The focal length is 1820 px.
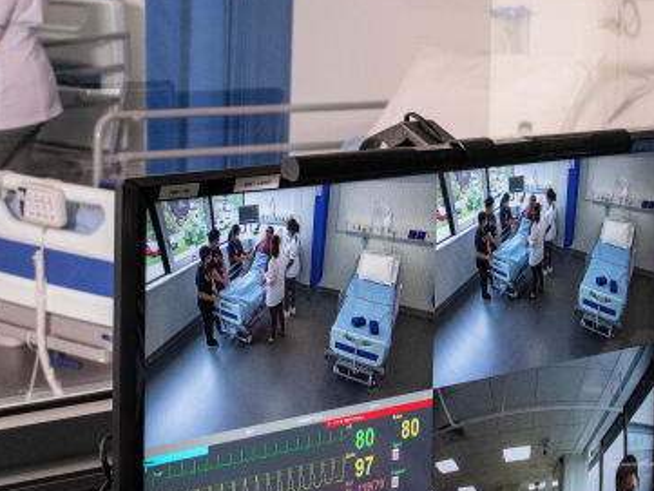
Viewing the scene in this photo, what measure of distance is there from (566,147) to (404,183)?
0.21m

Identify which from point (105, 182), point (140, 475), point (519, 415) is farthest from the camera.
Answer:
point (105, 182)

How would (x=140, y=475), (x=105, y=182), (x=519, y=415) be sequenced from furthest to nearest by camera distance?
1. (x=105, y=182)
2. (x=519, y=415)
3. (x=140, y=475)

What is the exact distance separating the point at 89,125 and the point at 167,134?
0.18m

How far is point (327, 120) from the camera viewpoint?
380 cm

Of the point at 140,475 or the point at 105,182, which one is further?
the point at 105,182

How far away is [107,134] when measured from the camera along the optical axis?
10.8ft

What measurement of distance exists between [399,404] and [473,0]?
2490mm

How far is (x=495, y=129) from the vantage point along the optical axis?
12.5 feet

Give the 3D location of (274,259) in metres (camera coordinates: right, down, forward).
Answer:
(-0.04, 0.01, 1.48)

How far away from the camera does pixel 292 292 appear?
1.49 m

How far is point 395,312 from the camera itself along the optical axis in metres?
1.56

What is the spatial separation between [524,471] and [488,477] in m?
0.05

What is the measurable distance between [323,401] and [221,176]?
0.22m

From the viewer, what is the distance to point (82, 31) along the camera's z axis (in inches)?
131

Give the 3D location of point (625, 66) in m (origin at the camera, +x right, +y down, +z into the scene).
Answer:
(0.58, -0.35, 3.59)

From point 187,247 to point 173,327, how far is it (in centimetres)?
6

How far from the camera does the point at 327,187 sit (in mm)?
1511

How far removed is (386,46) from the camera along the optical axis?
392cm

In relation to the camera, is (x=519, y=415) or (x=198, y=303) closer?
(x=198, y=303)

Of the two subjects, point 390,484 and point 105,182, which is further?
point 105,182

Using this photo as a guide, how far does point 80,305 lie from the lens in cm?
250

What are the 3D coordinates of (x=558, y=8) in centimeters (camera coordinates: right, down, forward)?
(48, -50, 385)
